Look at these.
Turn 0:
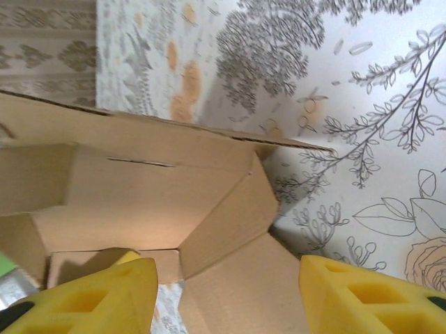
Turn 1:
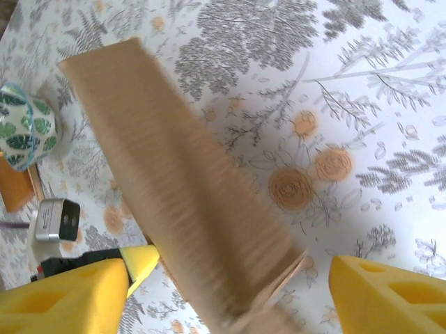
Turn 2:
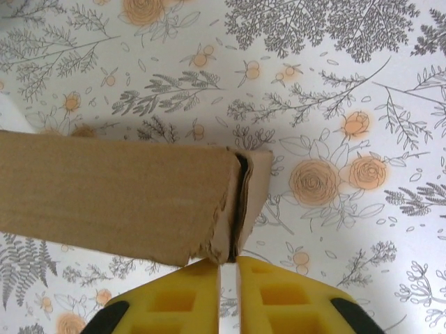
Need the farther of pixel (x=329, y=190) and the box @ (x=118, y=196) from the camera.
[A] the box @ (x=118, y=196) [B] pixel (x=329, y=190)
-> [B]
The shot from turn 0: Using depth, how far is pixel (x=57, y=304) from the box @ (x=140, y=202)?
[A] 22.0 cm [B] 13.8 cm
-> [B]
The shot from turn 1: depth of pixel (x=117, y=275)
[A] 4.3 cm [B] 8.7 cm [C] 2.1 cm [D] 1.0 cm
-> [B]
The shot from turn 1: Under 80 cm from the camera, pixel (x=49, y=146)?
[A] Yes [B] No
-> [A]
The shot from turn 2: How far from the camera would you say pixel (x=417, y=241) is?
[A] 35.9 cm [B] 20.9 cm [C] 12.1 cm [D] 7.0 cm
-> [B]
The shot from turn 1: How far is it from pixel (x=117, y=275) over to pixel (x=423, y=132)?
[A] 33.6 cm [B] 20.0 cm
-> [B]
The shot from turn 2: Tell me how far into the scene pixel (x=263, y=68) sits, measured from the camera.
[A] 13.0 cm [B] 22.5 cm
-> [B]
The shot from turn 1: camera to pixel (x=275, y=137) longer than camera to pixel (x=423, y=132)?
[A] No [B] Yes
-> [B]
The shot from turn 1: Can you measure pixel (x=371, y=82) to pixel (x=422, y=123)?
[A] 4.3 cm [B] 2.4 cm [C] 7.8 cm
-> [A]
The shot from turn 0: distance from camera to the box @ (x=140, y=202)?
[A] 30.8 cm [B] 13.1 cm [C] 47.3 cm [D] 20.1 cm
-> [D]
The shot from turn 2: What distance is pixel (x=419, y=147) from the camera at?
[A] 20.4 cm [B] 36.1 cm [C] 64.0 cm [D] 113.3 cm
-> [A]
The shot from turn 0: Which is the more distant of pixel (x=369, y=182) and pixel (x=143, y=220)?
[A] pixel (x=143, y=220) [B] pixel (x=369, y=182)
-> [A]
